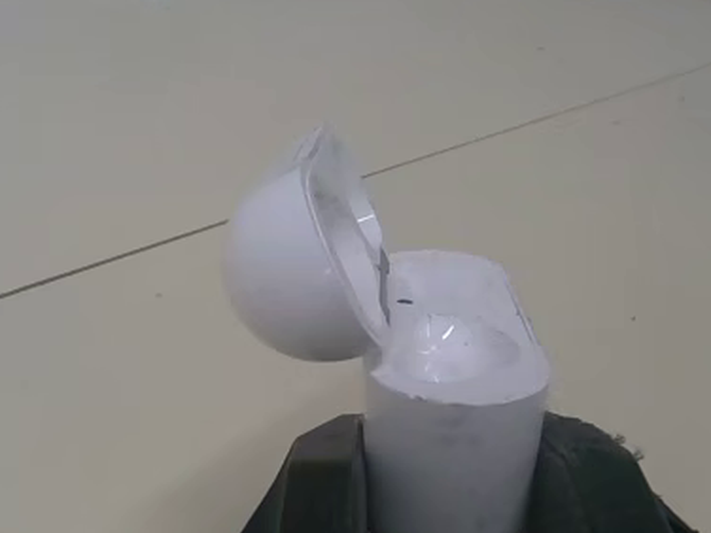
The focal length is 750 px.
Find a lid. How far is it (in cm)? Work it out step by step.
Position in the image: (303, 257)
Edges: (273, 171), (336, 359)
Size in pixels = sqrt((336 - 273)^2 + (359 - 171)^2) = 198 px
Actual size: about 2.1 cm
Depth = focal length * actual size / size in pixels = 750 * 2.1 / 198 = 8.0 cm
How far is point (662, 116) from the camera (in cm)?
38.6
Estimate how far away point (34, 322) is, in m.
0.198
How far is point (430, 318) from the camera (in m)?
0.082
